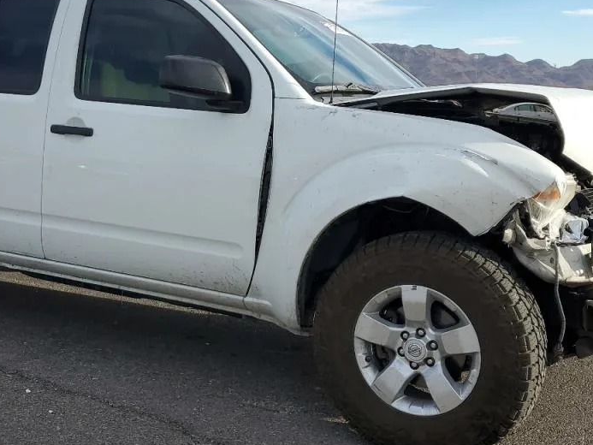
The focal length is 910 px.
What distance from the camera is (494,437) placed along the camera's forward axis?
3.51m

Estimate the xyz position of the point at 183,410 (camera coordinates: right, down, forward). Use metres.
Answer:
(-0.51, 0.85, 4.06)

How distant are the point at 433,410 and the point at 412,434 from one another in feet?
0.41

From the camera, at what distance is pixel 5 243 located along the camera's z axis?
4.75 metres

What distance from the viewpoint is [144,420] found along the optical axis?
3.90 metres

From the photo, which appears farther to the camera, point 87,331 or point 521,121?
point 87,331

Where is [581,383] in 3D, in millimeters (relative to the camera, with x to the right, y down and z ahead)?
(1408, 800, 4622)

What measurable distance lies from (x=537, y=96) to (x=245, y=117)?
4.01 ft

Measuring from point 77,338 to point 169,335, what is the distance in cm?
53

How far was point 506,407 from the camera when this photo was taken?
135 inches

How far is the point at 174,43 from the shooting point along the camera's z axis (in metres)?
4.30

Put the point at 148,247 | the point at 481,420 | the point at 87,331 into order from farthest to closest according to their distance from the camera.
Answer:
the point at 87,331
the point at 148,247
the point at 481,420

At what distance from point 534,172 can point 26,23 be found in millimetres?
2837

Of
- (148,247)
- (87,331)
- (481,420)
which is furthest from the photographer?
(87,331)

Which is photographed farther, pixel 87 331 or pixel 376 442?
pixel 87 331

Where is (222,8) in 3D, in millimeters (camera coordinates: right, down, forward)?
(-344, -1001, 4216)

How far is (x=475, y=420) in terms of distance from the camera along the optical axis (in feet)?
11.5

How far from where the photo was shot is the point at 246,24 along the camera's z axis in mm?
4240

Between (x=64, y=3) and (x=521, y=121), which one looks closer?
(x=521, y=121)

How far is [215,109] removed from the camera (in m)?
4.06

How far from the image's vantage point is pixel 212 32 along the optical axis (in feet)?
13.7

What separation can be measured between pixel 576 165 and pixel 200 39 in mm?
1754

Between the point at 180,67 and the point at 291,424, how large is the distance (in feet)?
5.30
